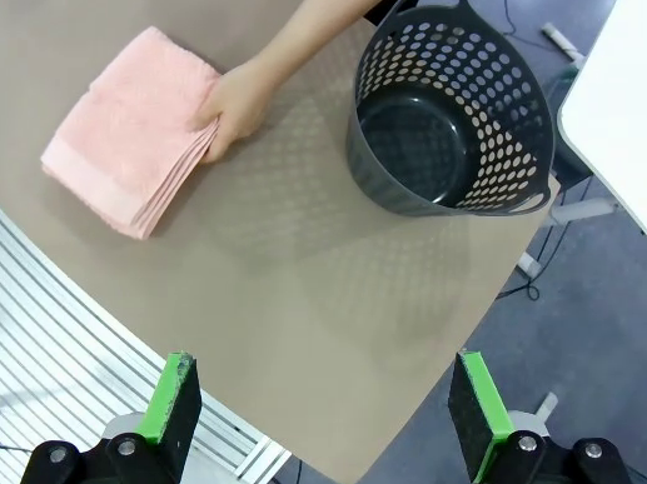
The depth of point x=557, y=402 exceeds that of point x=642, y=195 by 858 millimeters.
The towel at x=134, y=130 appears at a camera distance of 558 millimeters.
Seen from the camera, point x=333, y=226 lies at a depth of 643 millimeters.
